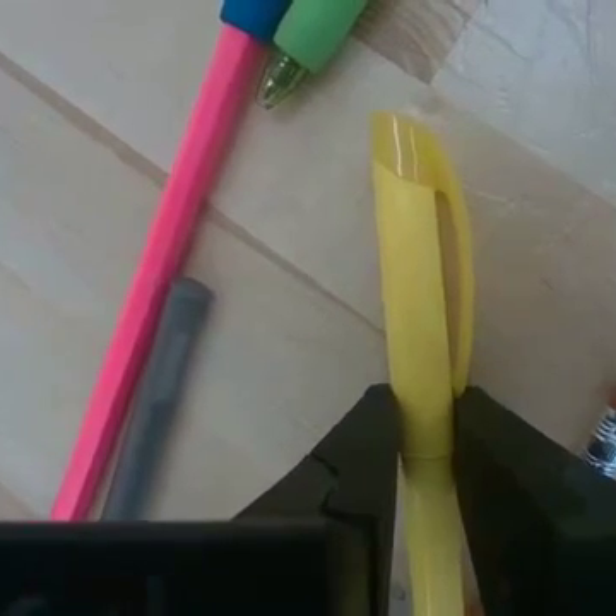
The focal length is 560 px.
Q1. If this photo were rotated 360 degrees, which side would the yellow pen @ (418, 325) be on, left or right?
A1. right

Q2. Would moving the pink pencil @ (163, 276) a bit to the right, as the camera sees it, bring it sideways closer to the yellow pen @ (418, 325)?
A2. yes

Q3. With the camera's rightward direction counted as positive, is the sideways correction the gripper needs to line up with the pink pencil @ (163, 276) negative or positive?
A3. negative

